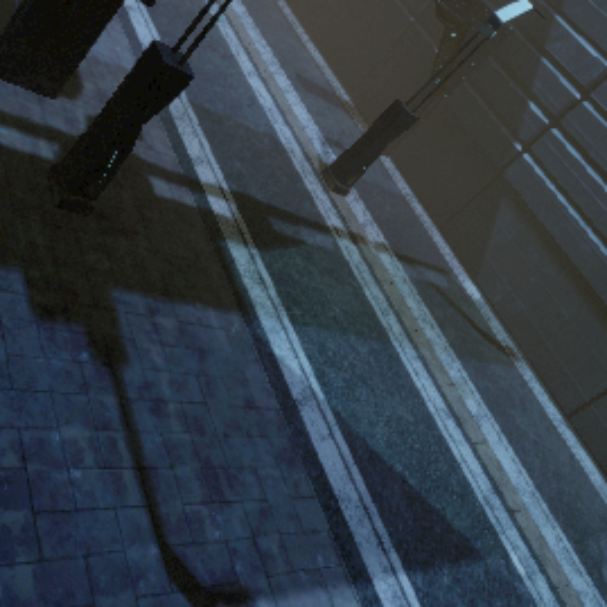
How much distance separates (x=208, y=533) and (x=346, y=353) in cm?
496

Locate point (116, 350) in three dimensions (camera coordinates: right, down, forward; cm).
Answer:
(-217, 51, 832)

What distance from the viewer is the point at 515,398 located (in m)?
15.9

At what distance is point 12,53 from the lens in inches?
387

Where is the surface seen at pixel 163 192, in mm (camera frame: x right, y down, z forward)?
(-2232, -1795, 11249)

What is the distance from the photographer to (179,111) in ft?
44.5

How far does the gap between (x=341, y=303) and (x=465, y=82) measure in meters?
10.1

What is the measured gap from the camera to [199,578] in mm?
7213

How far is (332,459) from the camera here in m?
9.93

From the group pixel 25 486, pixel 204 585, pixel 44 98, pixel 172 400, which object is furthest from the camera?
pixel 44 98

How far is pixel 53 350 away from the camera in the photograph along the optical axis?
7666 mm

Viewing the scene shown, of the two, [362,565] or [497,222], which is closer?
[362,565]

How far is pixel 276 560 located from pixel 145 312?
332cm

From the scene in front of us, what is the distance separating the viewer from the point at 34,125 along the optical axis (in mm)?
9989

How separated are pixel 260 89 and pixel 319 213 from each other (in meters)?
4.53

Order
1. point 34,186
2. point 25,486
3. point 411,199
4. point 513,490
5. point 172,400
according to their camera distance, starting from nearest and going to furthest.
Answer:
point 25,486, point 172,400, point 34,186, point 513,490, point 411,199

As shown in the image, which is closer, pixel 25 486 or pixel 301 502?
pixel 25 486

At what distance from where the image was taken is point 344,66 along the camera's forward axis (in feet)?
76.9

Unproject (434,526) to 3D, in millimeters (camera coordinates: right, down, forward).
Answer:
(1821, 3083, 10602)

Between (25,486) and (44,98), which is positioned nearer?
(25,486)

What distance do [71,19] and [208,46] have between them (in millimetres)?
7719

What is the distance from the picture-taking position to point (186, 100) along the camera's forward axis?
1410cm

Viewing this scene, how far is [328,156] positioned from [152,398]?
1088 centimetres
